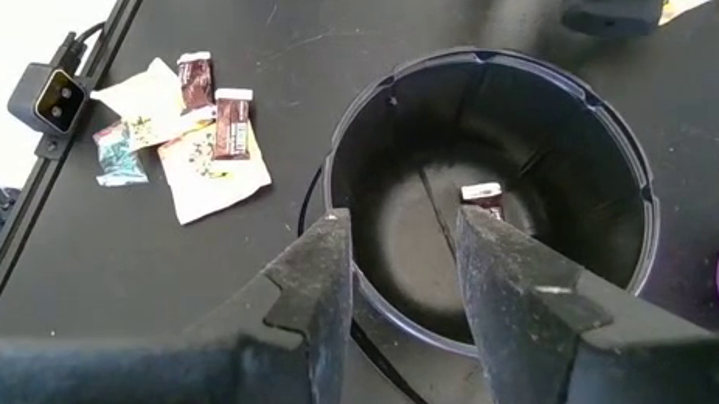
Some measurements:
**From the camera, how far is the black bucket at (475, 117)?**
About 36.9 centimetres

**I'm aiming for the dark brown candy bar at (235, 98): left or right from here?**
Left

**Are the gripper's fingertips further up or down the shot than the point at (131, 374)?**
Up

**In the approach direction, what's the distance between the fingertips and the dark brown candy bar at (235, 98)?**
About 31.7 centimetres

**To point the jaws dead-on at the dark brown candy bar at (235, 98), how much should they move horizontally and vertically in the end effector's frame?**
Left: 11.0 centimetres, down: 5.2 centimetres

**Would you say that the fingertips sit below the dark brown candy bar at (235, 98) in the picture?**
Yes

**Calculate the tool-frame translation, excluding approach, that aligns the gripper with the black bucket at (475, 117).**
Right: 7.9 centimetres, down: 5.1 centimetres

